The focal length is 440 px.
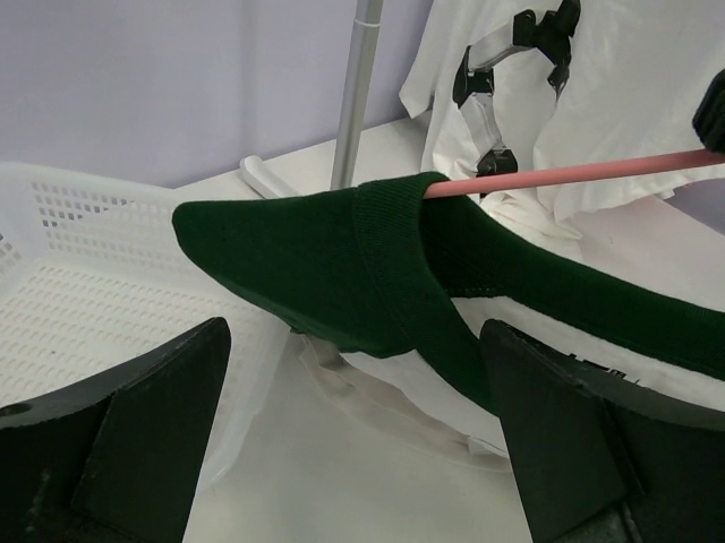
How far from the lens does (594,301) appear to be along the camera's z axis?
13.6 cm

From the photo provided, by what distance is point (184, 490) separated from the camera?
11.3cm

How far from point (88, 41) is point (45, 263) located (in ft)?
0.78

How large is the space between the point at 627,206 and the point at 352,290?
2.221 feet

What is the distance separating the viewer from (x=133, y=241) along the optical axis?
463 millimetres

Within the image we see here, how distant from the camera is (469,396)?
0.18 m

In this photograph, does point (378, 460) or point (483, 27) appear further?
point (483, 27)

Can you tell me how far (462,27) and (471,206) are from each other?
1.847 feet

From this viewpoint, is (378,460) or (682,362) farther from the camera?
(378,460)

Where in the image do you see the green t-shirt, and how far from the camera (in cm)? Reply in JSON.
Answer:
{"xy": [306, 266], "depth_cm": 18.0}

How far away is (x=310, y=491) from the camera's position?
35.8 cm

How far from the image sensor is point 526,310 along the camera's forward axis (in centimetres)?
14.7

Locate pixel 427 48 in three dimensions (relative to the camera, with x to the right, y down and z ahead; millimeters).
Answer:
(96, -346, 665)

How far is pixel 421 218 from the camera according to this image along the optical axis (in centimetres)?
14.6

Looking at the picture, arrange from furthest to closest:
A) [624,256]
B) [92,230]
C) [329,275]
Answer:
[624,256]
[92,230]
[329,275]

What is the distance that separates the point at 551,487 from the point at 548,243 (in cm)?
54.3

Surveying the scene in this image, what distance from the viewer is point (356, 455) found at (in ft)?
1.25

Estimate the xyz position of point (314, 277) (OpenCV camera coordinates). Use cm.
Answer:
(-2.1, 0.1, 18.3)
